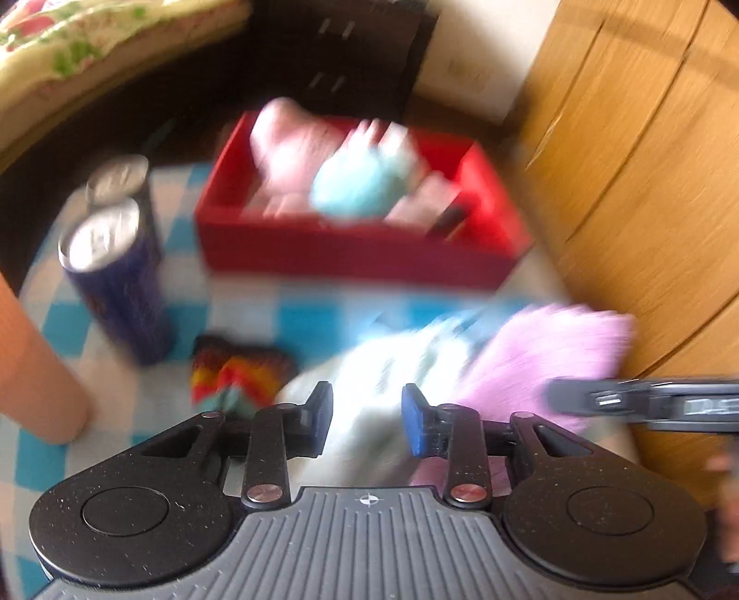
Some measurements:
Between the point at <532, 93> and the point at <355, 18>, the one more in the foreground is the point at <355, 18>.
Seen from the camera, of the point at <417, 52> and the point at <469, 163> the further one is the point at <417, 52>.
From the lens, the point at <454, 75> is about 112.9 cm away.
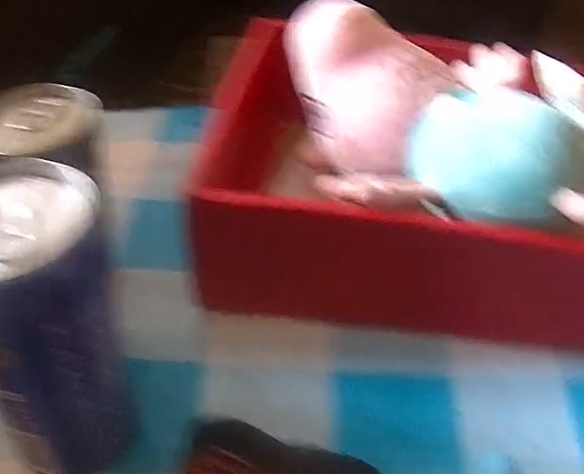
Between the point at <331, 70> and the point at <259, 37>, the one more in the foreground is the point at <331, 70>.
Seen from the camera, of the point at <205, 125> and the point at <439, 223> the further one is the point at <205, 125>.
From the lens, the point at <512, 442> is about 24.5 cm away.
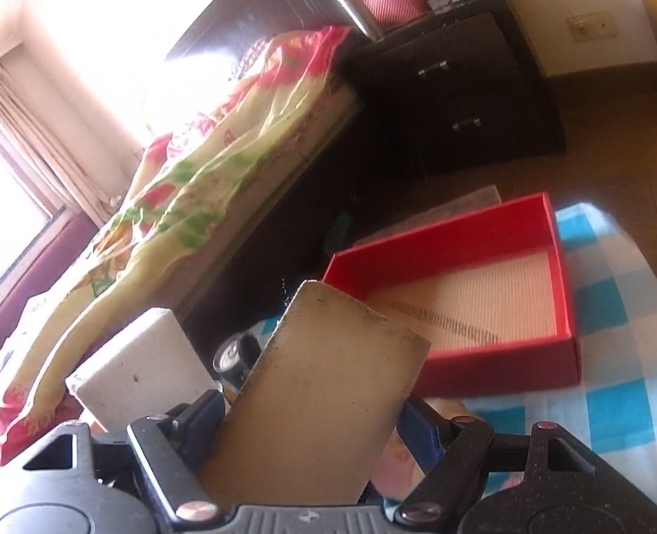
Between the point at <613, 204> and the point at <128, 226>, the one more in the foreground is the point at <613, 204>.
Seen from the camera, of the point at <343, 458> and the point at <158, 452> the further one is the point at <343, 458>.
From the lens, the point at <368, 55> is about 98.1 cm away.
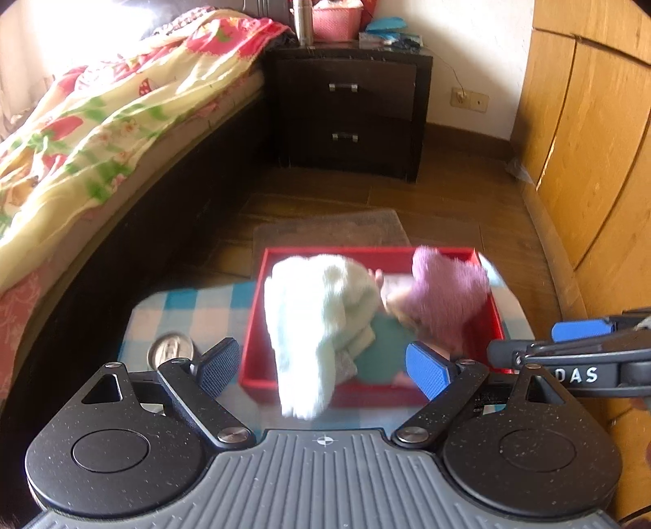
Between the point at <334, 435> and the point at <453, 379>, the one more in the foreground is the point at <334, 435>.
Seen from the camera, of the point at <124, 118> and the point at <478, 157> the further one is the point at <478, 157>.
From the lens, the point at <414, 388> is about 26.0 cm away.
